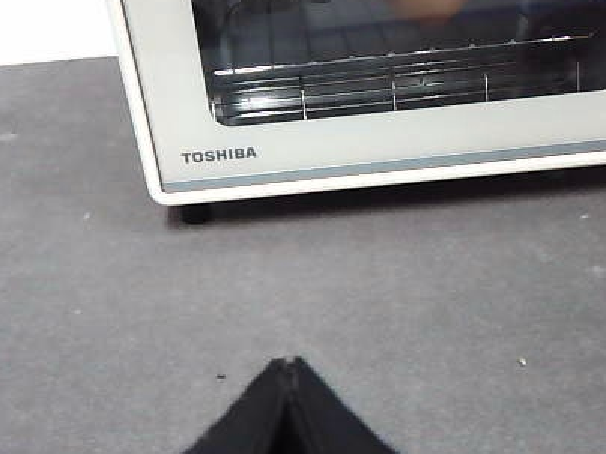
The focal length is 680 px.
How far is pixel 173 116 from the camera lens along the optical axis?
0.370m

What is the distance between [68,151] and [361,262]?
0.962ft

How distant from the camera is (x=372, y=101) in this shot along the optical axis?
0.377 m

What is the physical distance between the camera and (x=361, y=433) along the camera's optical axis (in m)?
0.097

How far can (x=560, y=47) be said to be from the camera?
1.201 feet

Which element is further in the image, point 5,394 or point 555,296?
point 555,296

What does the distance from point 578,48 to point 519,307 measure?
143 mm

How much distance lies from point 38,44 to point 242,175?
0.494 m

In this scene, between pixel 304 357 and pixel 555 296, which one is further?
pixel 555 296

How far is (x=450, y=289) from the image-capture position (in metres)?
0.350

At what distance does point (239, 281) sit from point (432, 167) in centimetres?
12.6

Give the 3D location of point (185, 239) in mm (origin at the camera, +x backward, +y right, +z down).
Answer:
(-416, -72, 8)

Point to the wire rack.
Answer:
[396,84]

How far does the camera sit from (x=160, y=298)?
1.204 ft

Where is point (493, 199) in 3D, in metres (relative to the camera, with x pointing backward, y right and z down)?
(-0.424, 0.117, -0.017)

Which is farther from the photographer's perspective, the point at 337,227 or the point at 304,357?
the point at 337,227

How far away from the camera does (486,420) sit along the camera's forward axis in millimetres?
274

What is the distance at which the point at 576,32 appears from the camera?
1.188 ft
